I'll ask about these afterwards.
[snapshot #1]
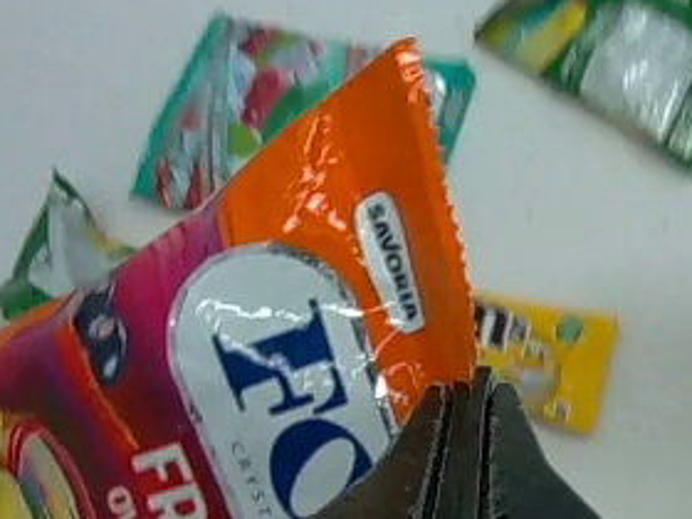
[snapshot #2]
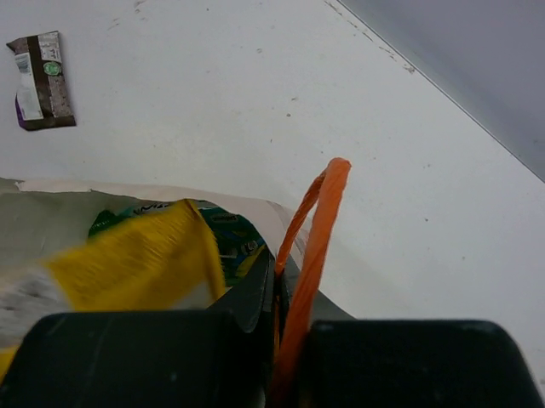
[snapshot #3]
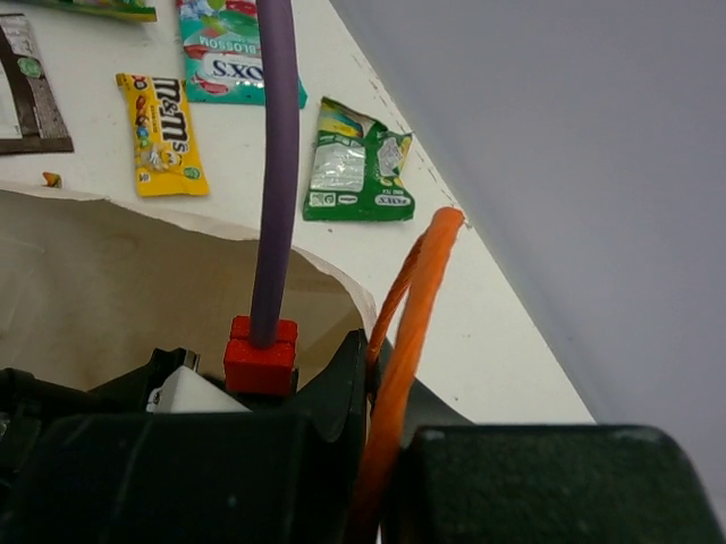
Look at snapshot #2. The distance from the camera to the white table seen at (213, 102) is 46cm.
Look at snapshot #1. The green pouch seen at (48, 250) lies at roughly 54cm from the camera.
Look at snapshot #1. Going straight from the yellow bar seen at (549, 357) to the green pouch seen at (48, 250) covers 27cm.
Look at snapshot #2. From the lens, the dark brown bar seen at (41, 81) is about 42cm away.
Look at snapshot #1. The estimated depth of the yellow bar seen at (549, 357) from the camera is 47cm.
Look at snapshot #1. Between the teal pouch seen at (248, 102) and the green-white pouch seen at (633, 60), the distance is 22cm.
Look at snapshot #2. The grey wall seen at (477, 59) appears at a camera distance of 49cm.
